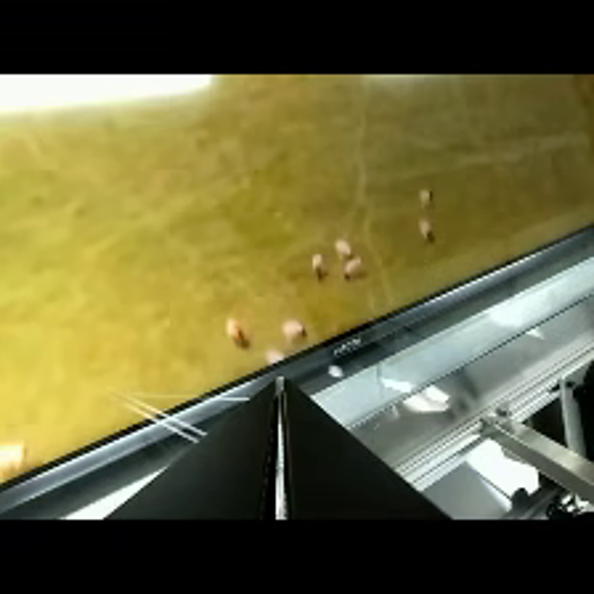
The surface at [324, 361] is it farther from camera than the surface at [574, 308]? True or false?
false

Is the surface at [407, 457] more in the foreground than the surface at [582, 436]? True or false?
true

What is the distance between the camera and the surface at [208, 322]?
17.3 inches

